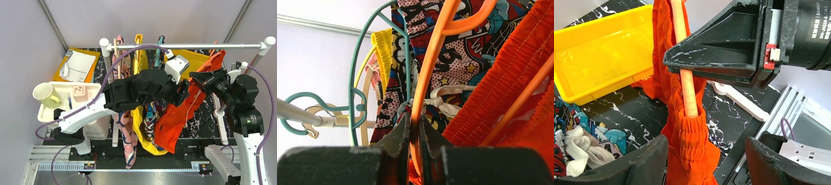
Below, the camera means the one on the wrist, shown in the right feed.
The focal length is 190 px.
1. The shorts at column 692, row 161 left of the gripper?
yes
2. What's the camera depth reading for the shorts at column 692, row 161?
approximately 18.2 cm
